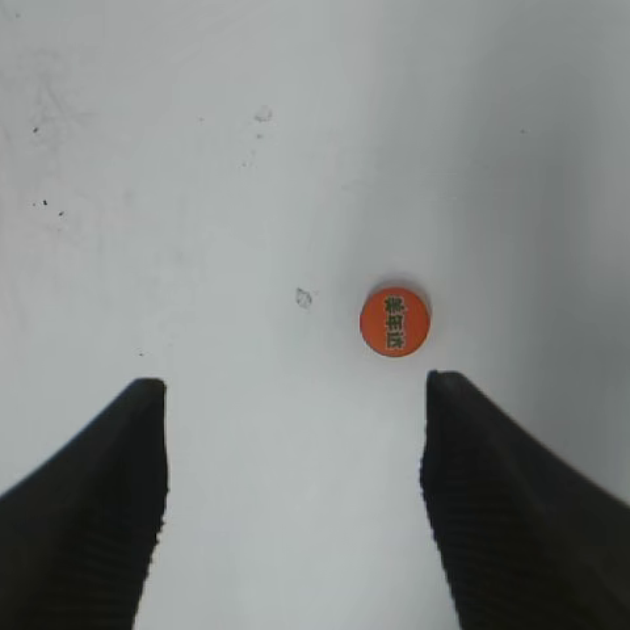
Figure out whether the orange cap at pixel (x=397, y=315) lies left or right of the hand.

right

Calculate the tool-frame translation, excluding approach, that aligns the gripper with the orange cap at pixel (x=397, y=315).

4.3 cm to the right, 4.3 cm down

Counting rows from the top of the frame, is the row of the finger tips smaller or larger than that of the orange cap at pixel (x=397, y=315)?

Larger

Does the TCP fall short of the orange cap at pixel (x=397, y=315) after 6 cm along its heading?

Yes

